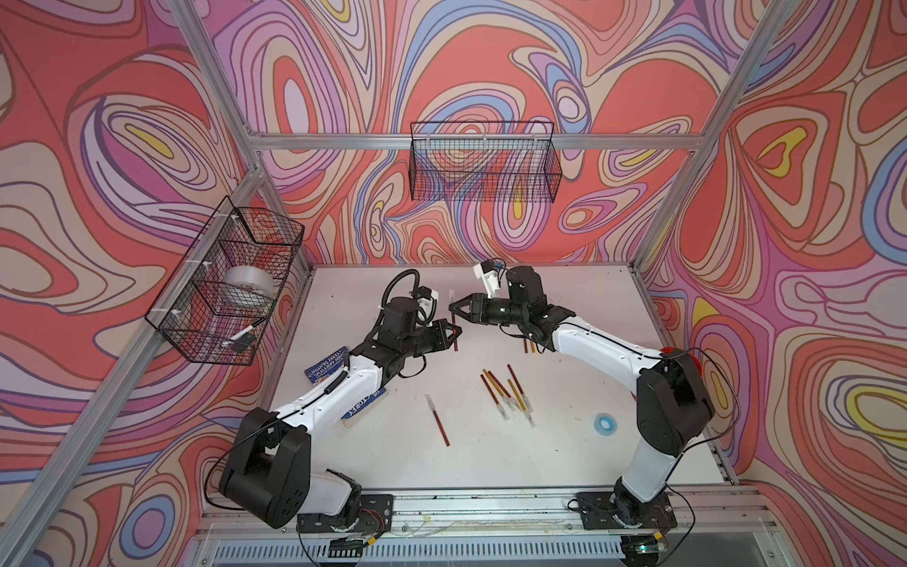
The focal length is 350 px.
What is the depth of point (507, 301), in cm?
74.0
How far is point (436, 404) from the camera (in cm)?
90.3
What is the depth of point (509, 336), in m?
0.75
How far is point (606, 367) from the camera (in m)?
0.56
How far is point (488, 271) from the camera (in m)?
0.77
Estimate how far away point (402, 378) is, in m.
0.71
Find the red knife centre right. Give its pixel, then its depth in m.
(527, 402), 0.906 m
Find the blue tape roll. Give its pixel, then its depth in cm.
(603, 422), 87.0 cm
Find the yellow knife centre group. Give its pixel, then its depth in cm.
(484, 371), 96.6 cm
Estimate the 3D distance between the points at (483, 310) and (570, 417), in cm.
39.4
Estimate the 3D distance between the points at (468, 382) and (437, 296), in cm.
29.1
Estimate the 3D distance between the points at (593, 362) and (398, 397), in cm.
53.7
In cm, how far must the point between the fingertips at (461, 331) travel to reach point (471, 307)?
8.4
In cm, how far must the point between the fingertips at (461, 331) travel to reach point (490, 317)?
10.6
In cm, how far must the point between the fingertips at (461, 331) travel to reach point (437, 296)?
10.8
